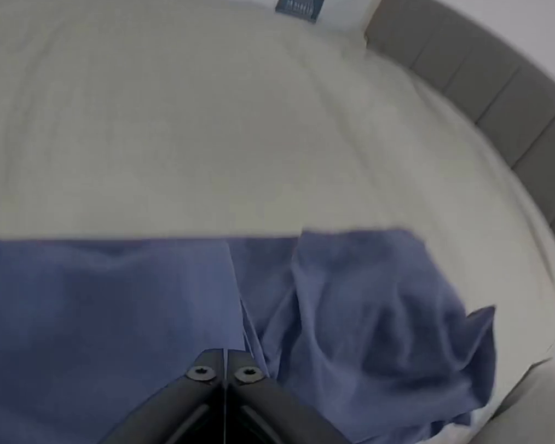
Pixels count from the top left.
Let me know the depth of point column 485, row 75. Use centimeters.
=> 67.7 centimetres
Are the camera and point column 462, row 265 separated by more than 28 centimetres? (yes/no)
=> yes
ok so point column 16, row 391 and point column 295, row 164, which one is further away from the camera in this shot
=> point column 295, row 164
Tell me how far into the scene point column 90, row 363 sits, measured from the camera. Use centimeters.
=> 13.3 centimetres
how far away is point column 77, row 207 from the camera in this shot
Use centimeters.
=> 18.4 centimetres
